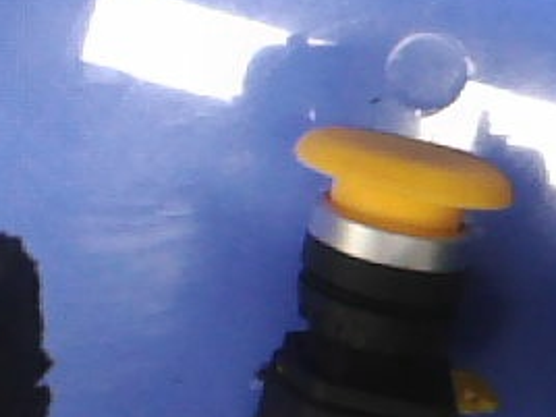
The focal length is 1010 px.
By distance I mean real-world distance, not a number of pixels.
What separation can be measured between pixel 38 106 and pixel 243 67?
4.1 centimetres

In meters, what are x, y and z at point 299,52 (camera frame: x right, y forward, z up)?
(0.004, 0.199, 0.031)

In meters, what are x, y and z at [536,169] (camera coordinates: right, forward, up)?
(0.051, 0.198, 0.008)

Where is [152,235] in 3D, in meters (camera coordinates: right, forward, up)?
(-0.025, 0.206, -0.005)

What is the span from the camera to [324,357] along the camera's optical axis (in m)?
0.179

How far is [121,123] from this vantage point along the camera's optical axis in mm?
203

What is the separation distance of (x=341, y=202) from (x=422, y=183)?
16 millimetres

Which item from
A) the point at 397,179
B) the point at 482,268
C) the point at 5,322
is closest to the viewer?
the point at 5,322

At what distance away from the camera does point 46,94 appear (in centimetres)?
20.4

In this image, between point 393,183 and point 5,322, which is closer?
point 5,322

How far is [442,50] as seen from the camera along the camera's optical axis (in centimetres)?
19.7

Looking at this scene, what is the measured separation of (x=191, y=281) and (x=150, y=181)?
2.1 centimetres

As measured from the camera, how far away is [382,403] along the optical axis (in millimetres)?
177

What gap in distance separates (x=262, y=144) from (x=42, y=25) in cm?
5.0

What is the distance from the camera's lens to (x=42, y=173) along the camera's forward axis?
0.206 m

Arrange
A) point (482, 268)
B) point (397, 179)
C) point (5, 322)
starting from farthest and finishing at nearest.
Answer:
1. point (482, 268)
2. point (397, 179)
3. point (5, 322)

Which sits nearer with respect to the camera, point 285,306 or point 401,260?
point 401,260

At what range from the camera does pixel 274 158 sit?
0.202 m

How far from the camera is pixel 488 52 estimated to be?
0.196 meters

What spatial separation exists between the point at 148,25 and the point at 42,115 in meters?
0.027

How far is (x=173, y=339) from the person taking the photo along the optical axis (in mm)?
208

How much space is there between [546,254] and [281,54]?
6.5 cm
